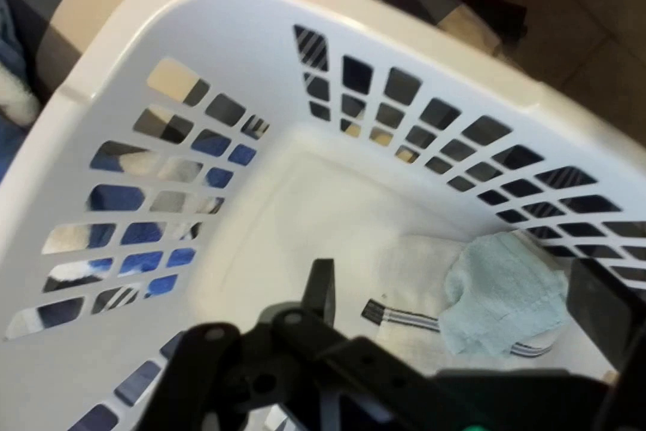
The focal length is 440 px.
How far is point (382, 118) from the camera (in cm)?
39.7
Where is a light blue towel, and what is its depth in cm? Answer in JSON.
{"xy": [503, 289], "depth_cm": 45.4}
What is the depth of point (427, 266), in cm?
50.6
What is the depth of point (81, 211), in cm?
30.4
